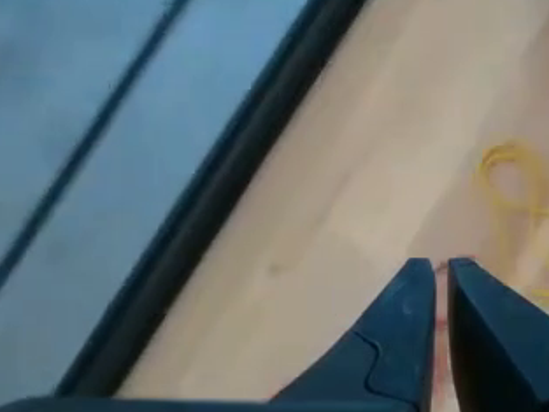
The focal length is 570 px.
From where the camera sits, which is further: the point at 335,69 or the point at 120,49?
the point at 120,49

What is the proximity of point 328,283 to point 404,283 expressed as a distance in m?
0.185

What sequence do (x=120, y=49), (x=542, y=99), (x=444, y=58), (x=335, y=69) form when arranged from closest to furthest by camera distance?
(x=542, y=99), (x=444, y=58), (x=335, y=69), (x=120, y=49)

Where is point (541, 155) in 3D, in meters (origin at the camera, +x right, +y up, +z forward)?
(0.119, 0.023, 0.238)

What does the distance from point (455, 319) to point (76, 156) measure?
1712 mm

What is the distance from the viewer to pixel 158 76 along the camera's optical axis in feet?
5.347

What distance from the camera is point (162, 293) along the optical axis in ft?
1.030

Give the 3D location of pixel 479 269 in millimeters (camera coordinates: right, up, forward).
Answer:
(36, -11, 95)

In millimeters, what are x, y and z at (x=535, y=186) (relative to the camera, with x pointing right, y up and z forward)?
(115, 8, 236)

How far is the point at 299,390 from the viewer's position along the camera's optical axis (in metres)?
0.061

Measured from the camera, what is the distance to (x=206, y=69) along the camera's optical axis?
5.078 feet

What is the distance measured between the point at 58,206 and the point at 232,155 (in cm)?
146.2

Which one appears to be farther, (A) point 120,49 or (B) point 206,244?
(A) point 120,49

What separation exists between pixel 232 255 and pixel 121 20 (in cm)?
166.4

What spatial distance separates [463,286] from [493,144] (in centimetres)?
18.4

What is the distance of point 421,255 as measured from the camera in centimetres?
25.3

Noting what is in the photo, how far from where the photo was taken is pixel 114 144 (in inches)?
64.19

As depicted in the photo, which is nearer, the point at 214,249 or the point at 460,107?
the point at 460,107

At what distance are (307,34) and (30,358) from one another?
1.443m

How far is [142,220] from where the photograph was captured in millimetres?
1484

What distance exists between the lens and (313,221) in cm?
28.9

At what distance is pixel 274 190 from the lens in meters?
0.307

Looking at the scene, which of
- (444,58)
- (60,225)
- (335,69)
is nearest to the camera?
(444,58)
